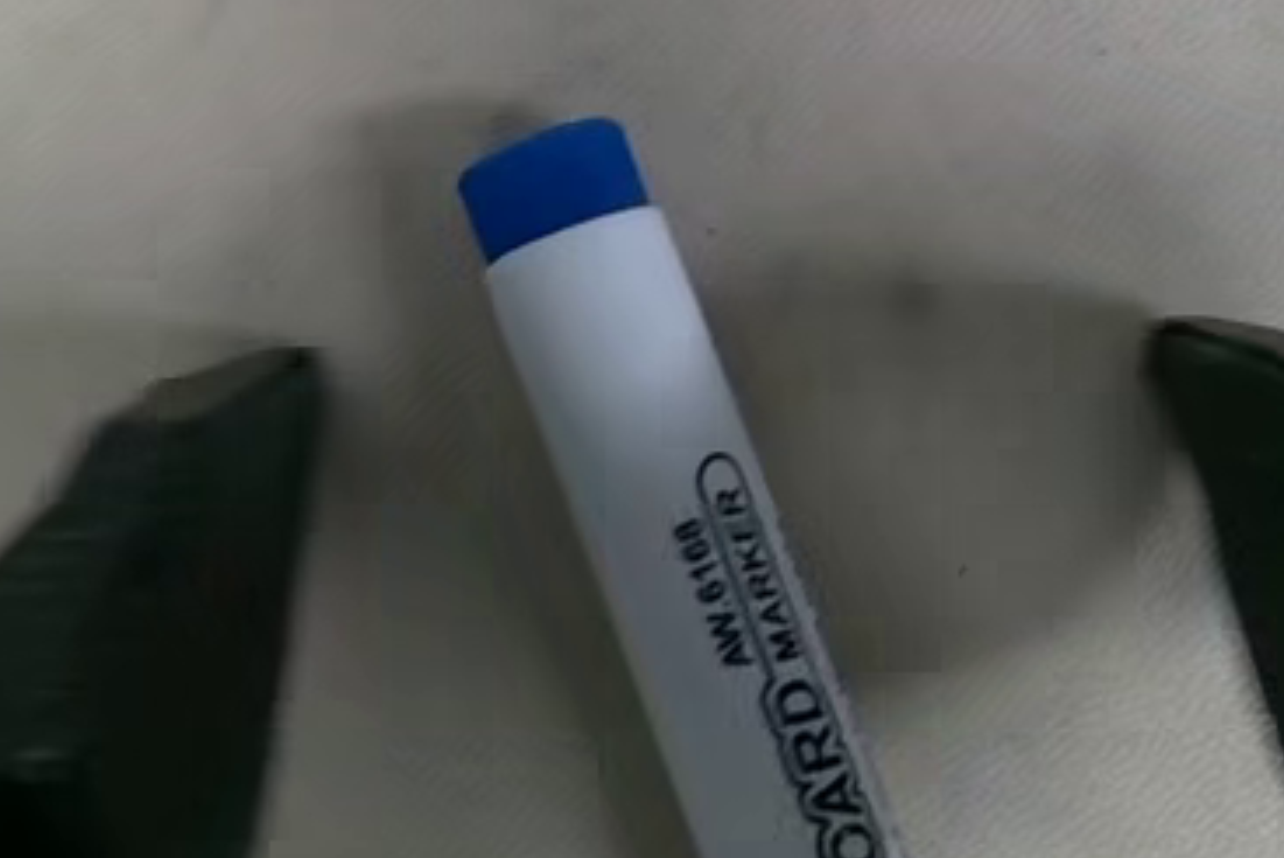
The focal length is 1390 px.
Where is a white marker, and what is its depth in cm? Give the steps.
Pixel: (624, 400)
Edge pixels: (620, 640), (796, 573)
Apparent size = sqrt((796 - 620)**2 + (640 - 573)**2) = 188 px
Actual size ~ 1.3 cm
Distance from the camera = focal length * actual size / apparent size = 1390 * 1.3 / 188 = 9.6 cm
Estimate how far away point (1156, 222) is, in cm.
10.9
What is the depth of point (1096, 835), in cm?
10.3
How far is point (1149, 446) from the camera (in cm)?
10.7
